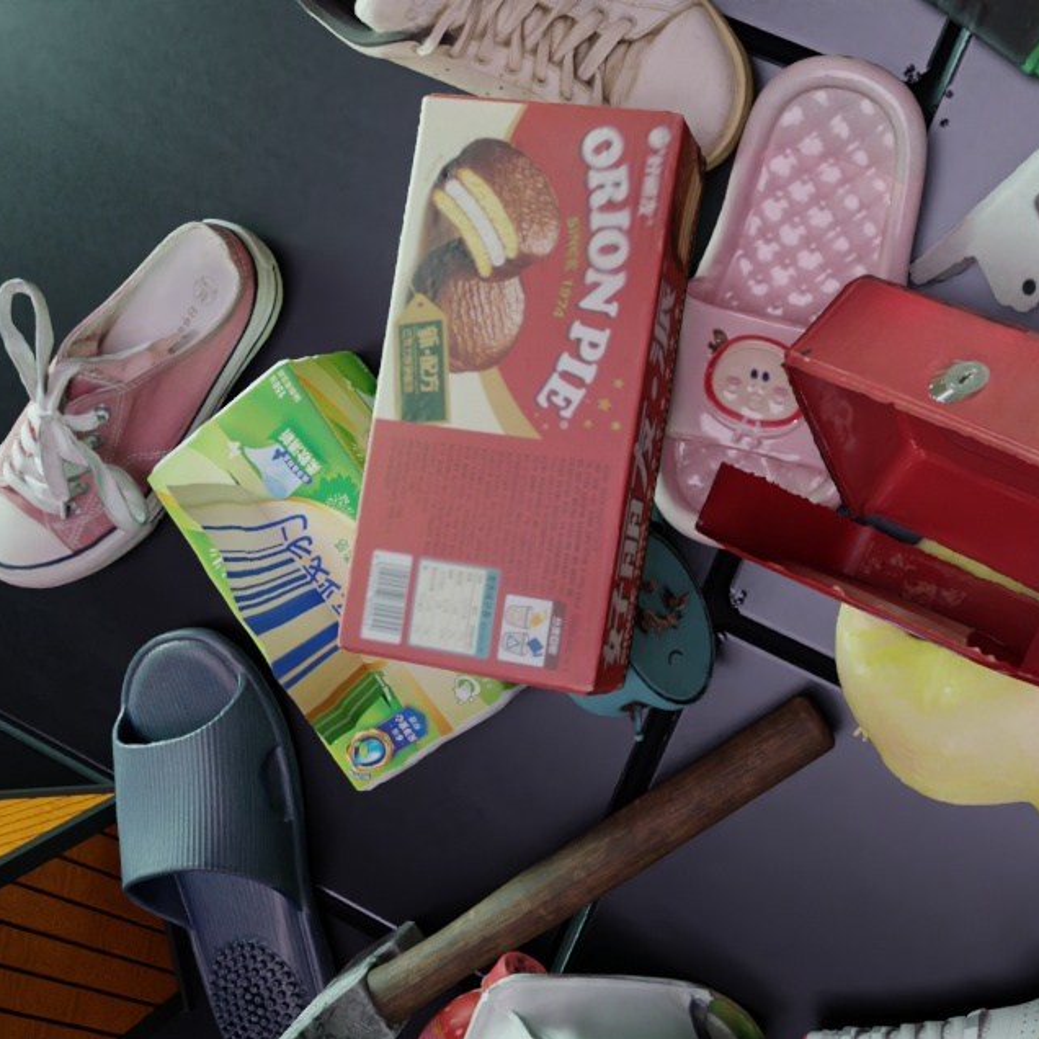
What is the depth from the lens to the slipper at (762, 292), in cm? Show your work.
Edges: (855, 58), (709, 544)
Actual size across the line of sight ~ 22.4 cm
Apparent size = sqrt((855 - 709)**2 + (544 - 58)**2) = 507 px
Focal length ~ 1500 px
Distance from the camera = focal length * actual size / apparent size = 1500 * 22.4 / 507 = 66.3 cm
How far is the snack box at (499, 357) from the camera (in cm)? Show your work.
Edges: (567, 103), (480, 676)
Actual size across the line of sight ~ 24.3 cm
Apparent size = sqrt((567 - 480)**2 + (676 - 103)**2) = 580 px
Distance from the camera = focal length * actual size / apparent size = 1500 * 24.3 / 580 = 62.8 cm
